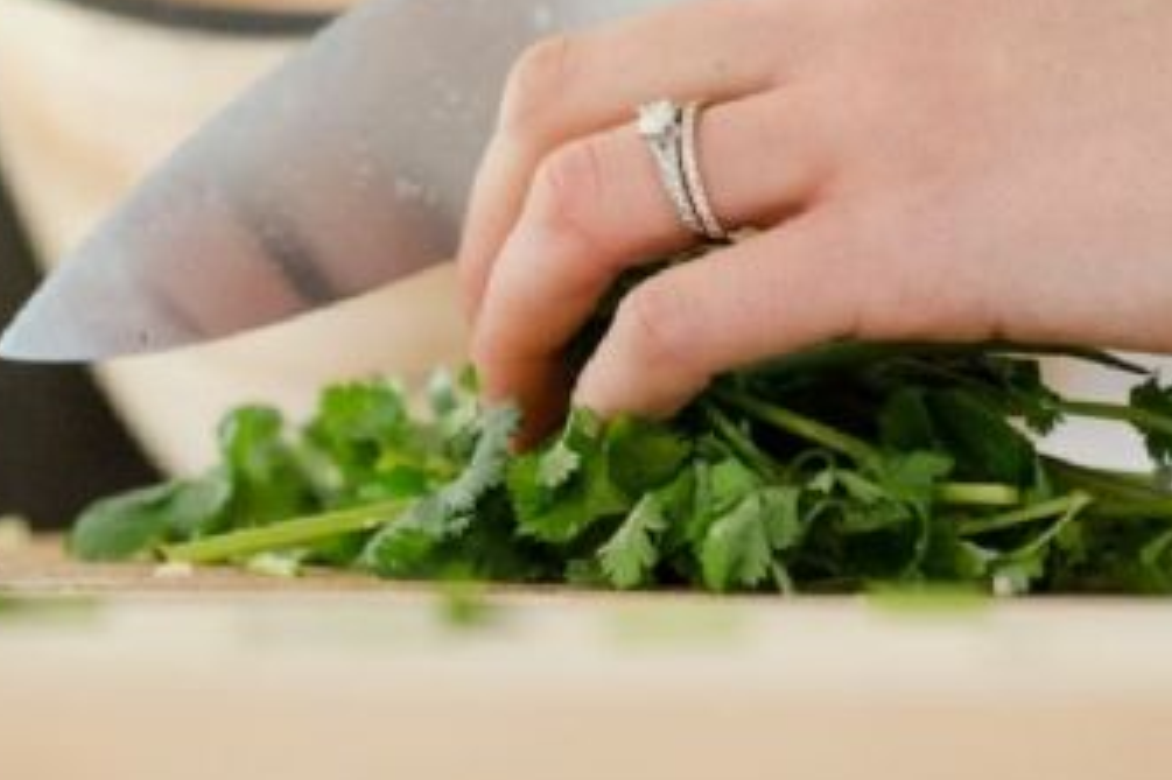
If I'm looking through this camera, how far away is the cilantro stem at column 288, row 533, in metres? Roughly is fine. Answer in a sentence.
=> Measured from the camera, the cilantro stem at column 288, row 533 is 0.99 m away.
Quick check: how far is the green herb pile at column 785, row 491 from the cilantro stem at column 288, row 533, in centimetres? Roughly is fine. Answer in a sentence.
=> The real-world distance between the green herb pile at column 785, row 491 and the cilantro stem at column 288, row 533 is approximately 11 cm.
